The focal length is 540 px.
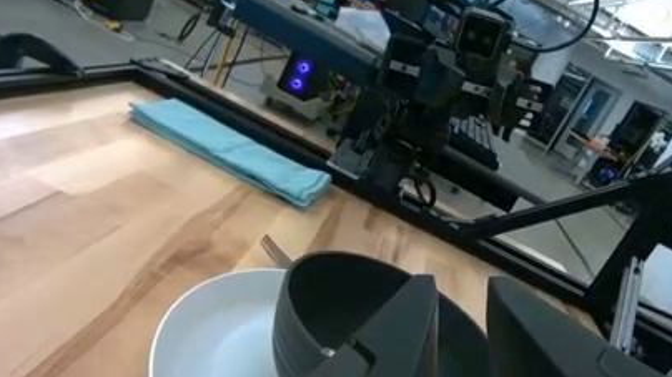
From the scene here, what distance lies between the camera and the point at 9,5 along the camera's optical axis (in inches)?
112.42

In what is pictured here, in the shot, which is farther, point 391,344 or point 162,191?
point 162,191

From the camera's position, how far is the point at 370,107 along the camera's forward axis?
750mm

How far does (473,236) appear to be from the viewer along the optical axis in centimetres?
63.9

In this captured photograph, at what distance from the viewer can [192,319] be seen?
11.70 inches

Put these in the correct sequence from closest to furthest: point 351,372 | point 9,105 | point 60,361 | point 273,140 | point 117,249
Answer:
point 351,372, point 60,361, point 117,249, point 9,105, point 273,140

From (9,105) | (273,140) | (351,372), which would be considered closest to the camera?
(351,372)

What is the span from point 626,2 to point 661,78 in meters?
0.716

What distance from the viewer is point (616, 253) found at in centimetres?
69.7

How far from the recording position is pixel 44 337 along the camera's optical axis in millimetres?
270

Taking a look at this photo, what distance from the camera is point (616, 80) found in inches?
167.16

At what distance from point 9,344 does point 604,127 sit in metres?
4.754

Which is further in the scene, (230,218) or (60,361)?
(230,218)

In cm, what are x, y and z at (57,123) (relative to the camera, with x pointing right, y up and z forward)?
(-21.3, 5.0, 45.2)

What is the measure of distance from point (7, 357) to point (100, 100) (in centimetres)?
31.5

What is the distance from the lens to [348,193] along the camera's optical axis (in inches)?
23.83

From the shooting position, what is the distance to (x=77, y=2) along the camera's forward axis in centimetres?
327.0

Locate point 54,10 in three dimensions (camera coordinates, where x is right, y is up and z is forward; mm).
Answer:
(-1445, 922, 3052)

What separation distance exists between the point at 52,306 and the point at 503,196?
1.897ft

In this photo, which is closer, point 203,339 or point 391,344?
point 391,344

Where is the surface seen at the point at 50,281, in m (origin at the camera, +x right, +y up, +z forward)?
(-0.148, -0.049, 0.303)

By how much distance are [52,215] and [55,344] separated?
0.108 meters

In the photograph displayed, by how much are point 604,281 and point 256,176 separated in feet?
1.641
